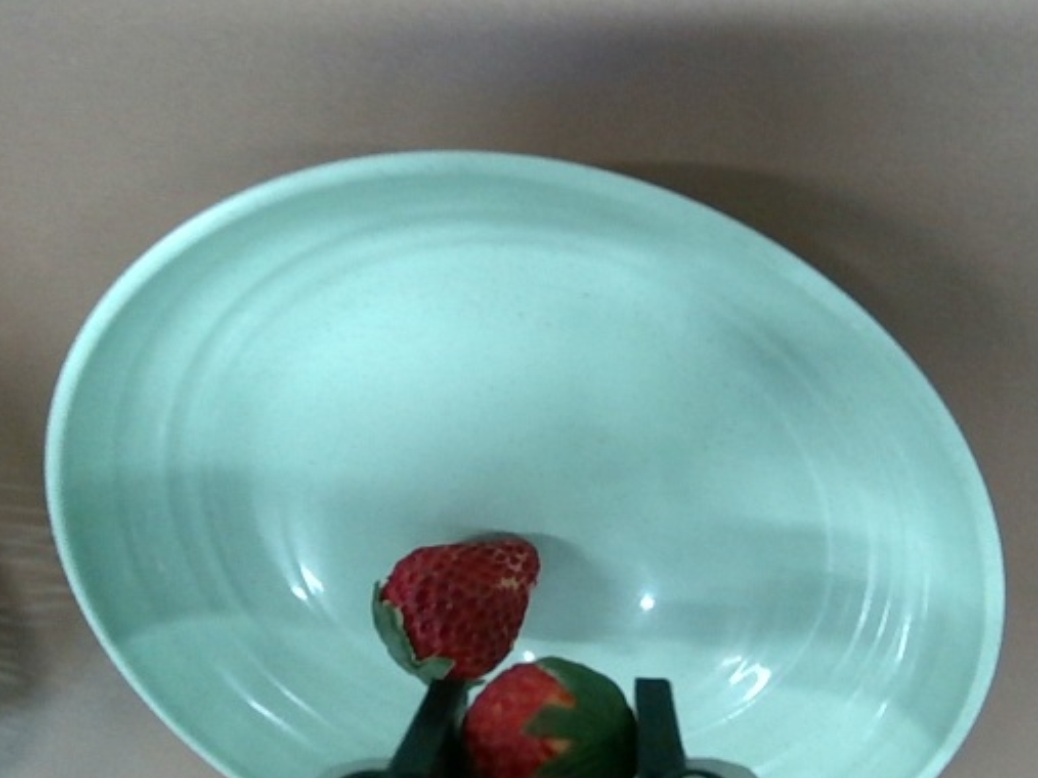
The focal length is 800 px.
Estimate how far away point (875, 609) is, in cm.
17.0
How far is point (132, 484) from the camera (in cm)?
17.3
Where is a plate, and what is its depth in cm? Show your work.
Location: (551, 334)
Endpoints: (48, 478), (983, 482)
Apparent size = √((983 − 48)² + (482 − 478)²) = 935 px
Actual size ≈ 17.9 cm
Depth = focal length × actual size / apparent size = 800 × 17.9 / 935 = 15.3 cm
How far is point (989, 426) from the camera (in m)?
0.16
